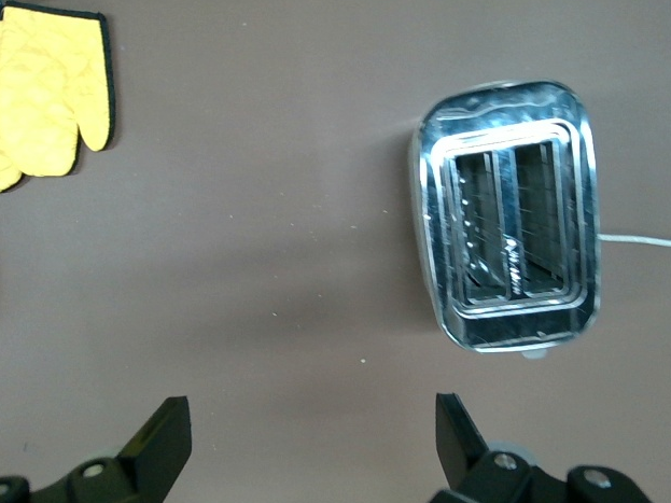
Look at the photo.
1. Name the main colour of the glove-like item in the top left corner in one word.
Yellow
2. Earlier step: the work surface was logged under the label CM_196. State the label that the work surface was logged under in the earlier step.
CM_196
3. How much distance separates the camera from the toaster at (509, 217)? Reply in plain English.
Depth: 38.2 cm.
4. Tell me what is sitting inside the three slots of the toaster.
The toaster has two slots, not three, and they look empty.
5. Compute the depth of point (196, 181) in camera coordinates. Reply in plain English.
It's 59.2 cm away.
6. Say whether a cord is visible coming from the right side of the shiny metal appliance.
Yes, a cord is visible.
